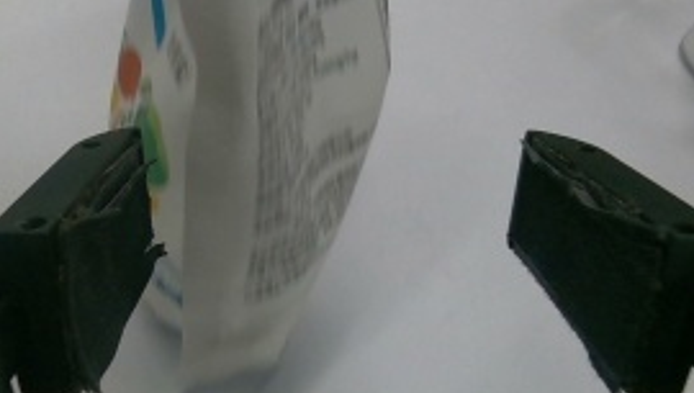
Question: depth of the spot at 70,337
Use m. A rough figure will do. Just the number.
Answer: 0.07

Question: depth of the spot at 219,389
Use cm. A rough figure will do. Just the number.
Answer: 16

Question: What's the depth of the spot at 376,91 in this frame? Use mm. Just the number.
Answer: 127

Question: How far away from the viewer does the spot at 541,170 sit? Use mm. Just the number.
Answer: 96

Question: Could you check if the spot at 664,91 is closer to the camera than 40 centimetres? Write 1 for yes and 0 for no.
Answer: 1

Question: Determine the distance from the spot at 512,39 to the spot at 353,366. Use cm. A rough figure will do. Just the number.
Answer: 21

